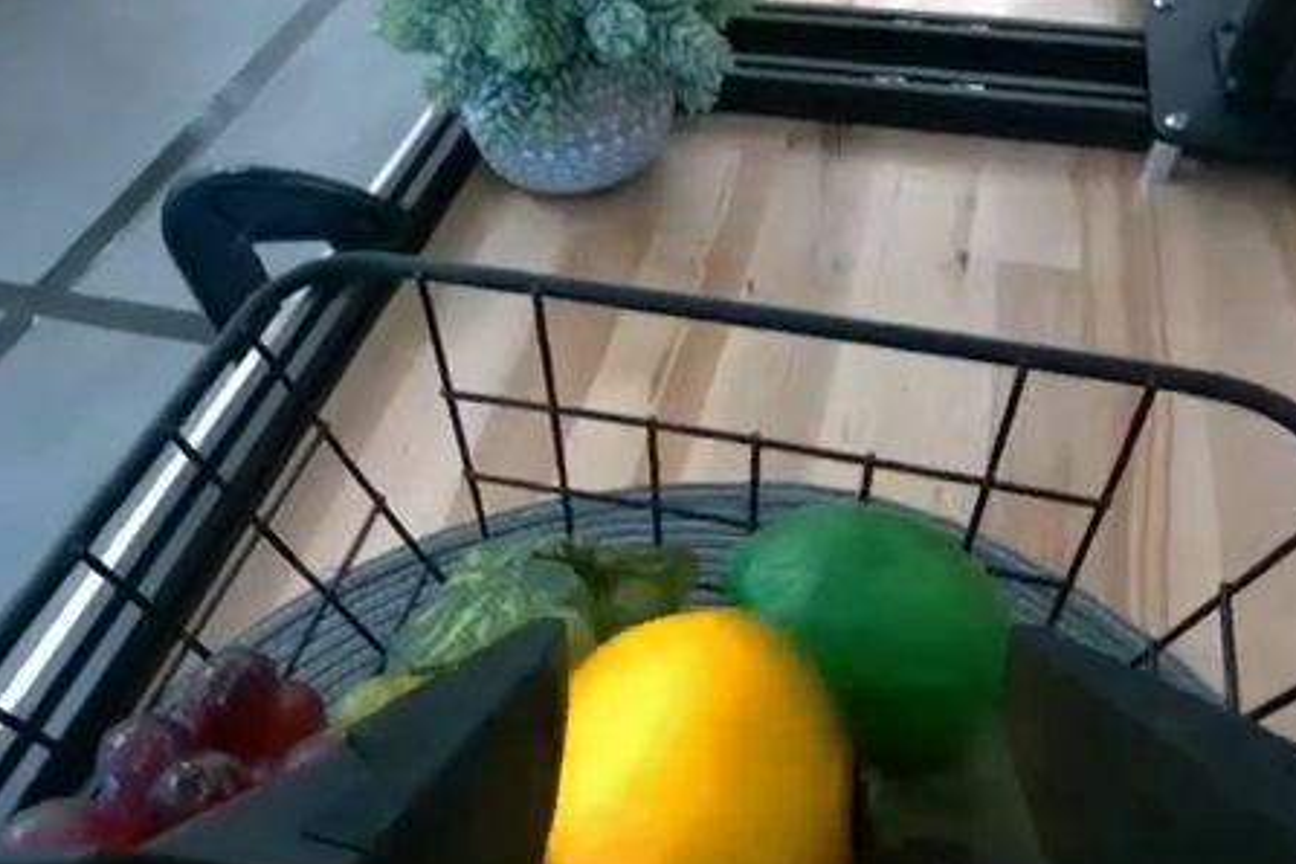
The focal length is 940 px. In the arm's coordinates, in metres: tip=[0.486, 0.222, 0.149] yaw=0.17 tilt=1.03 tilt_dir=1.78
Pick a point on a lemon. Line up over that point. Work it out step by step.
Lemon: pixel (691, 801)
Where the gripper would land: (805, 826)
Offset right in the image: about -0.017 m
Offset up in the image: about 0.001 m
Image right, in the arm's axes = (cos(yaw), sin(yaw)) = (cos(0.17), sin(0.17)) = (0.986, 0.169)
Image up, in the arm's axes = (-sin(yaw), cos(yaw)) = (-0.169, 0.986)
Move = offset right * image right + offset up * image up = -0.017 * (0.986, 0.169) + 0.001 * (-0.169, 0.986) = (-0.017, -0.002) m
New position = tip + move = (0.486, 0.222) + (-0.017, -0.002) = (0.469, 0.220) m
Length of the move = sqrt((-0.017)^2 + (-0.002)^2) = 0.017 m
Already lined up (within 0.02 m)? 0.017 < 0.02, so yes
